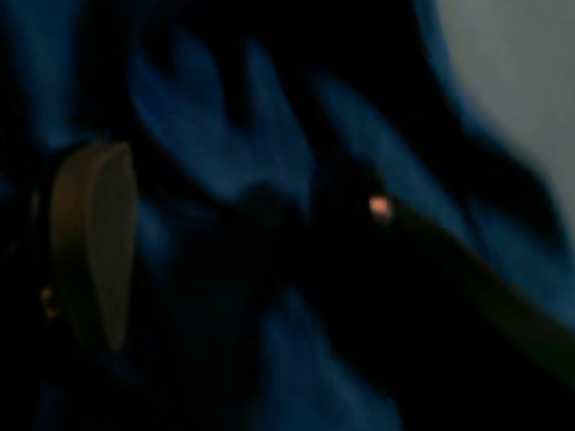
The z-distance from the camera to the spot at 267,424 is 117 millimetres.
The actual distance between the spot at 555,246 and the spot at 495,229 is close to 20 millimetres.
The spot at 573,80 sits 170 millimetres from the camera.
